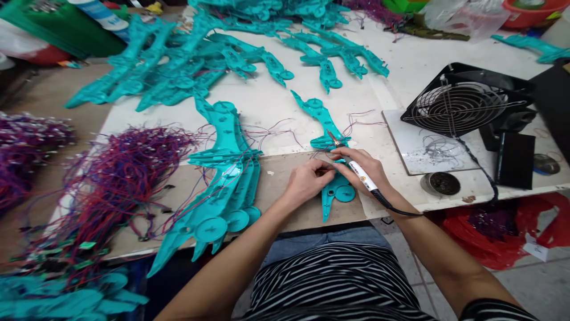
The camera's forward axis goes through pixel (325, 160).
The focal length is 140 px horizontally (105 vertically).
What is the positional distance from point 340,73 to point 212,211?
57.4 centimetres

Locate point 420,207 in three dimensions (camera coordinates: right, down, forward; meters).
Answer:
(0.197, 0.129, 0.294)

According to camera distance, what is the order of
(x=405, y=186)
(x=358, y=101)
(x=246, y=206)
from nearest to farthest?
(x=246, y=206) → (x=405, y=186) → (x=358, y=101)

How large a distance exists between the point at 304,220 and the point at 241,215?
0.116 meters

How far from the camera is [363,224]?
440 mm

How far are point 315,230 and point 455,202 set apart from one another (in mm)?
330

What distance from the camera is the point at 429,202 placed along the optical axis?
30.2 centimetres

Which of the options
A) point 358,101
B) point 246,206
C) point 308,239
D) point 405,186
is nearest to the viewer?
point 246,206

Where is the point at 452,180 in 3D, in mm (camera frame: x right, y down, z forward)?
(270, 54, 302)

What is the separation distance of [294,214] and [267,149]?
0.201 meters

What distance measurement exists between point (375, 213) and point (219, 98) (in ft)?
1.856

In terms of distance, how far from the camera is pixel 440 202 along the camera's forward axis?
11.85 inches

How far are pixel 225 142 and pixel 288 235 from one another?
0.322m

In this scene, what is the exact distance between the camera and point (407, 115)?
35.0cm

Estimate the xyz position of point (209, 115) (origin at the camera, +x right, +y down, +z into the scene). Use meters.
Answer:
(-0.257, -0.131, 0.311)

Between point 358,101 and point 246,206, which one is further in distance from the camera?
point 358,101

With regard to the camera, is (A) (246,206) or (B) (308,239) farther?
(B) (308,239)

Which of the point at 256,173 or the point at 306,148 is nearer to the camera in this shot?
the point at 256,173

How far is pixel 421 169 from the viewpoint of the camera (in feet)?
1.056

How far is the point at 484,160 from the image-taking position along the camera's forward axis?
0.341 meters

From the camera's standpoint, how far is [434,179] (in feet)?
1.006

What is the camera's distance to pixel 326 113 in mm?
375

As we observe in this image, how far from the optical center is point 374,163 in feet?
0.720
